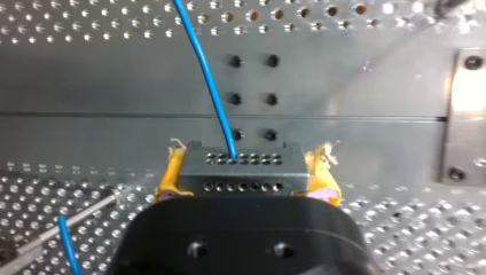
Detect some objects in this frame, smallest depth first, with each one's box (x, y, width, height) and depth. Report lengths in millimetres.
1. metal bracket plate: [179, 142, 129, 54], 115 mm
2. metal bracket plate: [442, 49, 44, 137], 253 mm

